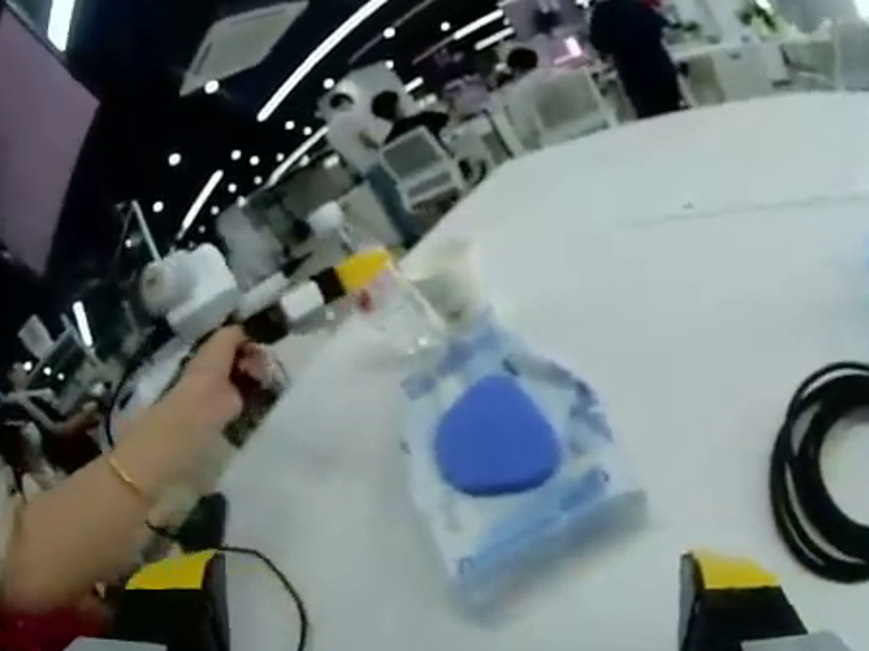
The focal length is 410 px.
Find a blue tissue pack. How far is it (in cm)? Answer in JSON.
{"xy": [521, 476], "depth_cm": 22.2}
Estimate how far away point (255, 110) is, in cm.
379.0
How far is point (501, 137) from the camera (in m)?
3.133
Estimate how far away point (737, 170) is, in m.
0.364
